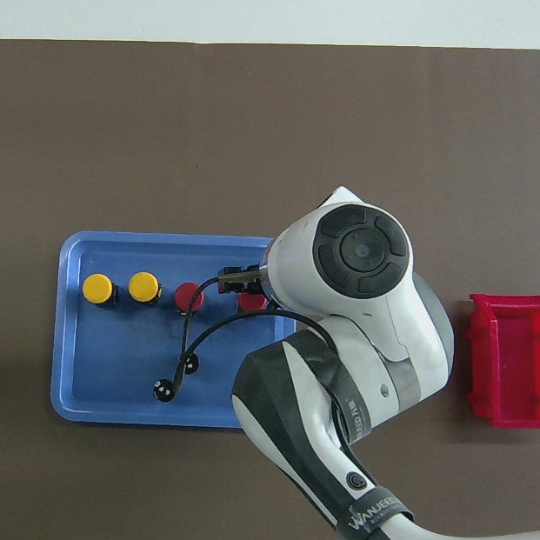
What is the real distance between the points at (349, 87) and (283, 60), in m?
0.11
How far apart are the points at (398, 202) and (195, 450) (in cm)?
46.6
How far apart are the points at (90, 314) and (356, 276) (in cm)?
49.6
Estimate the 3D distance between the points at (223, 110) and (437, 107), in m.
0.32
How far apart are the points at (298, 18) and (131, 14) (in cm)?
25.5
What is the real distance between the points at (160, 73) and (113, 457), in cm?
56.7
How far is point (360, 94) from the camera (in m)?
0.89
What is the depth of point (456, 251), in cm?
86.7
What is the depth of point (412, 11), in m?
0.91
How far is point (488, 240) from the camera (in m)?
0.87
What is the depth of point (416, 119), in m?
0.89
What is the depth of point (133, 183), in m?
0.88
